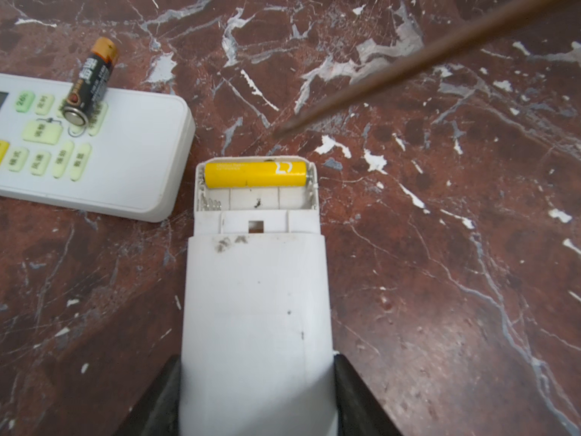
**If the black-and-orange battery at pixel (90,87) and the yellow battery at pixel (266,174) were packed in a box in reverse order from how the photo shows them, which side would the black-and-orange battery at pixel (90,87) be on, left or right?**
right

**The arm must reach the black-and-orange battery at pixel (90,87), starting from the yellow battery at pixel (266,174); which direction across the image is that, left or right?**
left

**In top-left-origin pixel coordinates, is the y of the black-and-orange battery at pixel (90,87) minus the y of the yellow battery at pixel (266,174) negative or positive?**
negative

